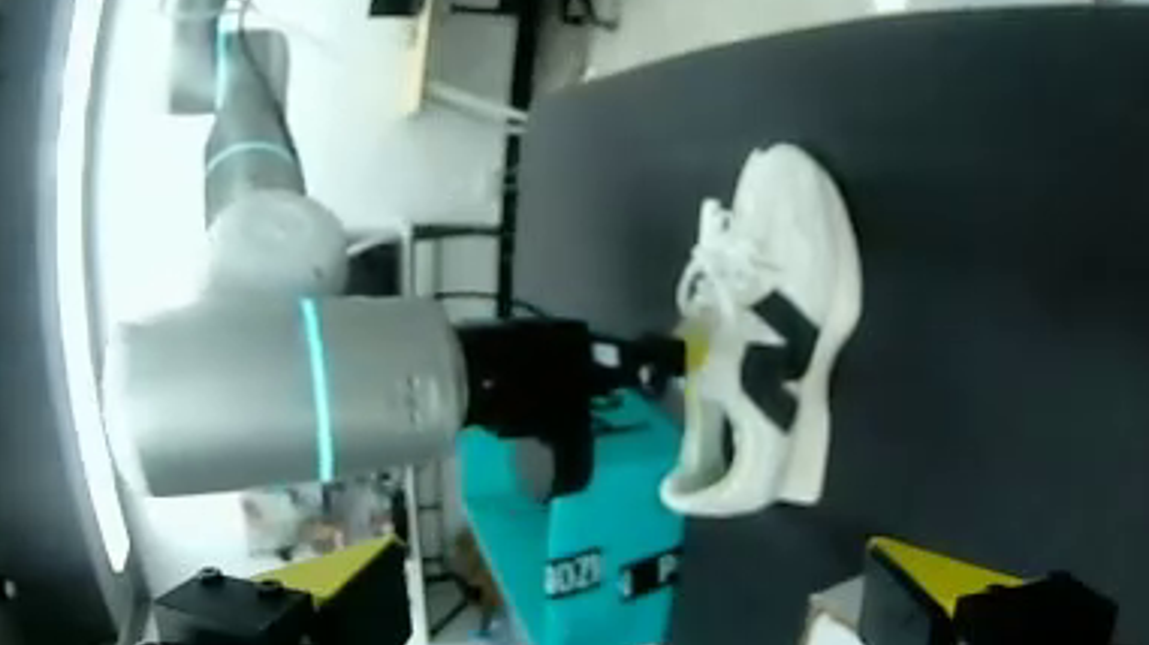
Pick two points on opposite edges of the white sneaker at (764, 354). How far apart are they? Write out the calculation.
Real size ≈ 27.6 cm
Edge pixels: (751, 511), (783, 145)
Apparent size = √((783 − 751)² + (511 − 145)²) = 367 px
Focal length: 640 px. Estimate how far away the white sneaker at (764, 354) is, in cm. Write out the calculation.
Distance = focal length × real size ÷ apparent size = 640 × 27.6 ÷ 367 = 48.1 cm
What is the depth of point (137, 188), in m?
2.428
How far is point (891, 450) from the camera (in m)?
0.427
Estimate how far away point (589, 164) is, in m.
0.876
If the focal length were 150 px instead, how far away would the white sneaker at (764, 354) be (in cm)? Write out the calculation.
Distance = focal length × real size ÷ apparent size = 150 × 27.6 ÷ 367 = 11.3 cm
